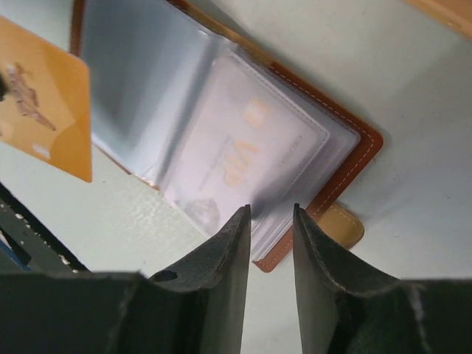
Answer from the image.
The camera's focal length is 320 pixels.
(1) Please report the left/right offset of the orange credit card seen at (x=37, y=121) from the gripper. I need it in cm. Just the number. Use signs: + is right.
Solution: -10.2
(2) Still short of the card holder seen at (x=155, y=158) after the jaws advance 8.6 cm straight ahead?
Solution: no
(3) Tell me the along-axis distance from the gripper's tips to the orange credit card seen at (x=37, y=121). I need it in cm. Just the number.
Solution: 2.5
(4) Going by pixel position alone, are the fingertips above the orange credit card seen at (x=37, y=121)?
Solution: no
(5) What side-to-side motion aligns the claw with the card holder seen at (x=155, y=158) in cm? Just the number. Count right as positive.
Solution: -6.3
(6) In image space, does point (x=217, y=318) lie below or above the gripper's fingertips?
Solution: below
